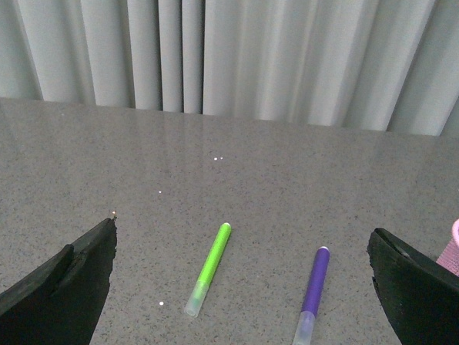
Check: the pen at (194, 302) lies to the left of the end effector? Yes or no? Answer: Yes
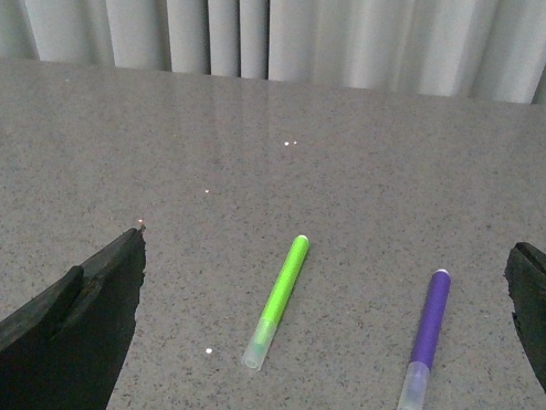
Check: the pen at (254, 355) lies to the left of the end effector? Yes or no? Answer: Yes
